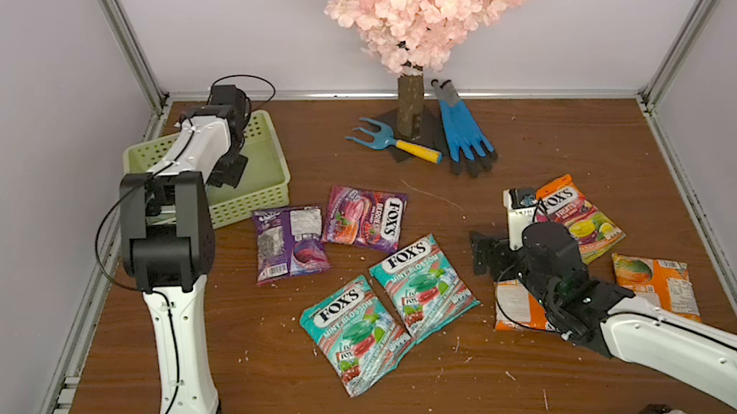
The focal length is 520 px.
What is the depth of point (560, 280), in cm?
65.7
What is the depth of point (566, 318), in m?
0.644
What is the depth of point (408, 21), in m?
0.782
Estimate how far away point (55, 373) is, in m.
0.895
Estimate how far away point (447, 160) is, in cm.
109.6
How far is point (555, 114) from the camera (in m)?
1.207
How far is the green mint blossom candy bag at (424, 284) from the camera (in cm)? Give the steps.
Edges: (404, 248), (445, 321)
True span ≈ 14.5 cm
Span in pixels = √((445 - 404)² + (321 - 248)²) = 84 px
Depth = focal length · true span / span in pixels = 520 · 14.5 / 84 = 89.8 cm
